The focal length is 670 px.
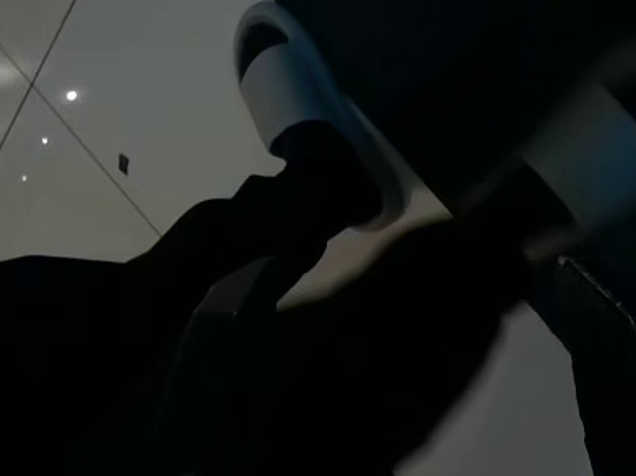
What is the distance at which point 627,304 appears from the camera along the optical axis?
3.48 inches

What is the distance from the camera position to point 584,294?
0.327 feet

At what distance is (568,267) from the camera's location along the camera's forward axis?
0.11 metres

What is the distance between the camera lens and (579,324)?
0.326ft

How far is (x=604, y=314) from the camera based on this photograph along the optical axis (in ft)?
0.30
